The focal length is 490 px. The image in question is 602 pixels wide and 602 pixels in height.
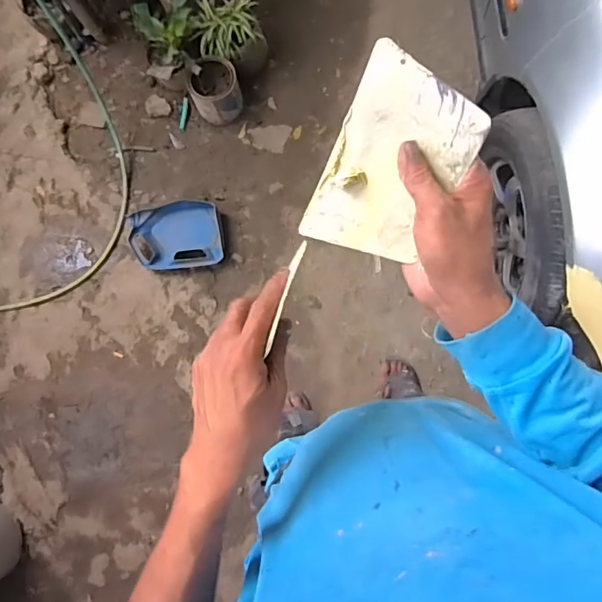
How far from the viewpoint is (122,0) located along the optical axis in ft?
5.179

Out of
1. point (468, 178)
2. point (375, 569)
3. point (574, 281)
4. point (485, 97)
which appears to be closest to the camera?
point (375, 569)

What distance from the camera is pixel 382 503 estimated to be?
0.358 metres

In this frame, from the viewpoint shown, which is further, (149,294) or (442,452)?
(149,294)

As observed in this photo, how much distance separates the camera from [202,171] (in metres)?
1.652

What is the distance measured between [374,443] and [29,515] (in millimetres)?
1575

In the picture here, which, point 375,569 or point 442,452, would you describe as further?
point 442,452

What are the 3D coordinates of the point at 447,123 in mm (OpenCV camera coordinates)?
(103, -124, 342)

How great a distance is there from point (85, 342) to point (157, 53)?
93.5 cm

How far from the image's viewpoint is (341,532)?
0.345 m

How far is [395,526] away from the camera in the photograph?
331 millimetres

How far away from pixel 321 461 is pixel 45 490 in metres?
1.447

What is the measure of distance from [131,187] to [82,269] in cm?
32.3

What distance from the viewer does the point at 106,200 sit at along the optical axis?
167.3 centimetres

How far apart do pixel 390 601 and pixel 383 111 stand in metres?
0.316

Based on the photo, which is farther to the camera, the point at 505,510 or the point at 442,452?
the point at 442,452

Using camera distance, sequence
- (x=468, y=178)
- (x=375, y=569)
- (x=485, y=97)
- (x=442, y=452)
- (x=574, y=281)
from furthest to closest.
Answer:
(x=485, y=97)
(x=574, y=281)
(x=442, y=452)
(x=468, y=178)
(x=375, y=569)

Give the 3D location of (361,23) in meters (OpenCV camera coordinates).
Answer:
(0.210, -0.968, 1.705)

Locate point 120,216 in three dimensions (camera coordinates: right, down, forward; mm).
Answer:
(-607, -283, 1642)

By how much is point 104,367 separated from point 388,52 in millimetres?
1500

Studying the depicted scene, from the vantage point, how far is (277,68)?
1.655 m

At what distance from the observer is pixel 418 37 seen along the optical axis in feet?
5.583

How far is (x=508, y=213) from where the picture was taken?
121.3cm
